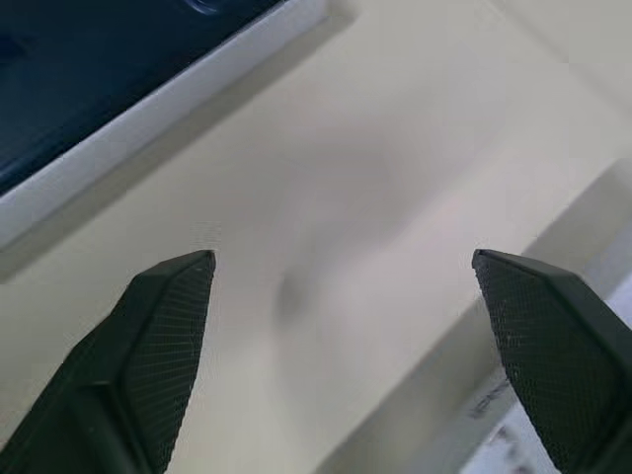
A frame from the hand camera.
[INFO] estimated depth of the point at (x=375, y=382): 13.8 cm
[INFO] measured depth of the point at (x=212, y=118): 15.7 cm
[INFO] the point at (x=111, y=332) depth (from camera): 6.2 cm
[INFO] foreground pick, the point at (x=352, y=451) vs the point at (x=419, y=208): The point at (x=352, y=451)
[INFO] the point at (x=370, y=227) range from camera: 15.3 cm
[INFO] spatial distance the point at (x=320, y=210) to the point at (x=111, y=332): 10.1 cm
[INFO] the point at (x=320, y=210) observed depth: 15.3 cm
